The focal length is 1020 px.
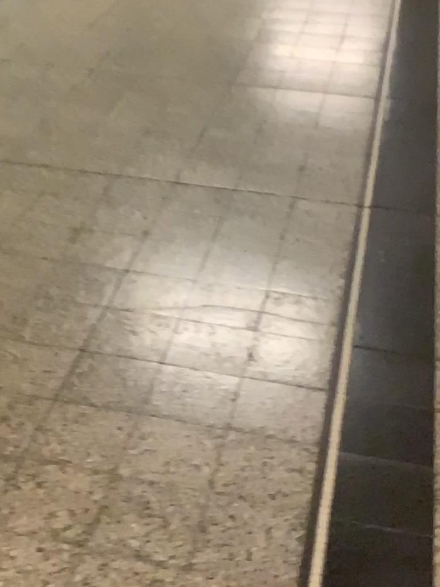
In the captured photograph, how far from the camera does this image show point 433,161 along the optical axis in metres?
3.60

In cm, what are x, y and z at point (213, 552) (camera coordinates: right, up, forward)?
(-1, -49, 200)

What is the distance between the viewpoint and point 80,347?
2.55m

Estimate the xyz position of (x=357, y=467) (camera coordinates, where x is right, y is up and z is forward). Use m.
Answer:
(0.29, -0.36, 2.23)

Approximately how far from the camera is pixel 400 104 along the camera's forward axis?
13.3 ft

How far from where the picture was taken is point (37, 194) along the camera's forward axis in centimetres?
324

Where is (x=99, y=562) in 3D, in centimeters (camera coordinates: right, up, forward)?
(-23, -50, 196)

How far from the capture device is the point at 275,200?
3.27 meters

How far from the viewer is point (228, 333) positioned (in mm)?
2631

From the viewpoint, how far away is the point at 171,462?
2.21 m

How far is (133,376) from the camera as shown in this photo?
2.46 metres

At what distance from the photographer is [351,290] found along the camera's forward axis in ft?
9.27

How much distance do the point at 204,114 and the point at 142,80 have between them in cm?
46
